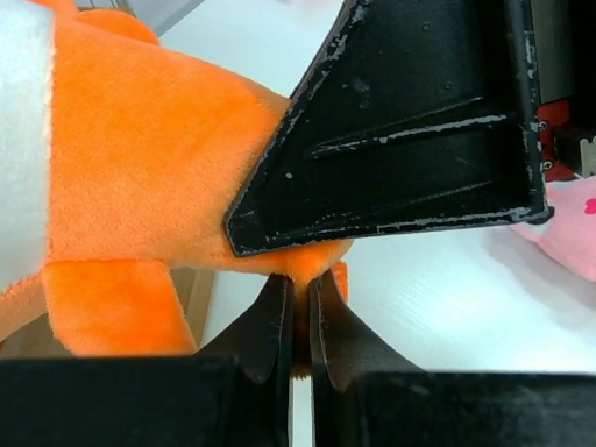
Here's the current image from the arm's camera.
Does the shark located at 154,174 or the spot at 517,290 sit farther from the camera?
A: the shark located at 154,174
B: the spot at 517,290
B
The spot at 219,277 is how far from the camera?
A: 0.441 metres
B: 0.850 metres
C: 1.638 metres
A
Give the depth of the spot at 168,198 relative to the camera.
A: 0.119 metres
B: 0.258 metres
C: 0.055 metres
A
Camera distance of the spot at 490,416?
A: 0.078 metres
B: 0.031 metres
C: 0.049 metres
B
